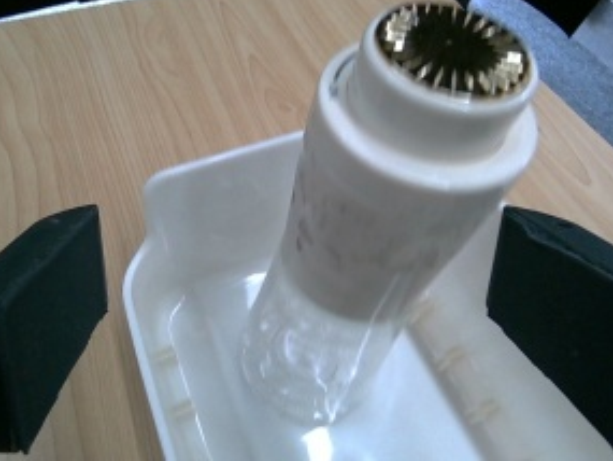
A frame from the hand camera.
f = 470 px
- Would a 5 cm slot accommodate the bottle widthwise? Format: JSON
- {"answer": true}
- How far is the bottle from where the picture was taken? [centimeters] Format: JSON
- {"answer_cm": 8.1}
